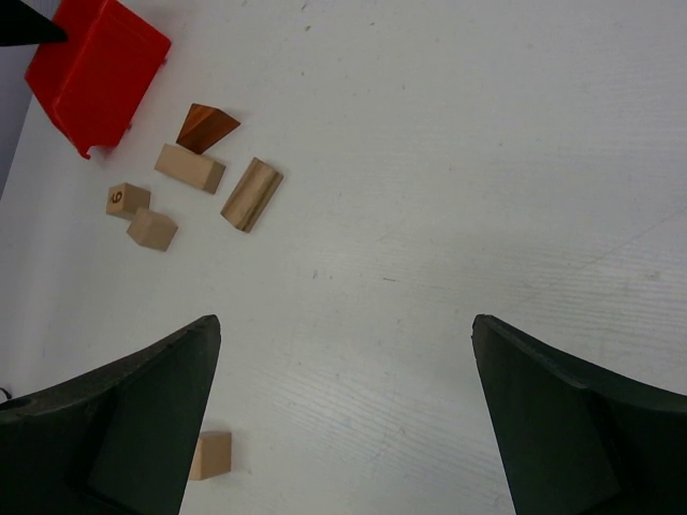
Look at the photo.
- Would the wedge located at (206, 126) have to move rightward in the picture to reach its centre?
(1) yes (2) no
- 1
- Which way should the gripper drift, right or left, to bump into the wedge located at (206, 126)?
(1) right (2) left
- 2
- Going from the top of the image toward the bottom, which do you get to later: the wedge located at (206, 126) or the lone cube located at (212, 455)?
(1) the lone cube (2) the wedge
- 1
